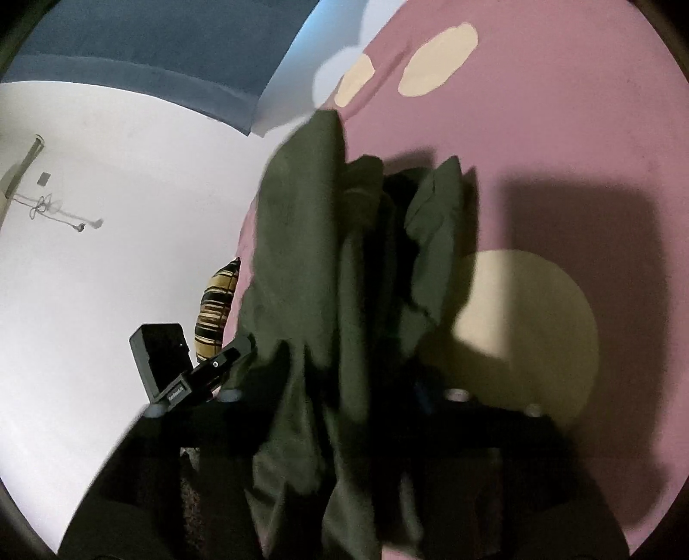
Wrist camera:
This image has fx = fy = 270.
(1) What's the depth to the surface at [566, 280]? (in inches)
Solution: Roughly 2.8 in from the viewpoint.
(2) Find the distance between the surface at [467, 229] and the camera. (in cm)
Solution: 11.9 cm or so.
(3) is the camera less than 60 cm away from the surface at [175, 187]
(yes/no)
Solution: no
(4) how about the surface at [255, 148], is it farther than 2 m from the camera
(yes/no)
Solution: no
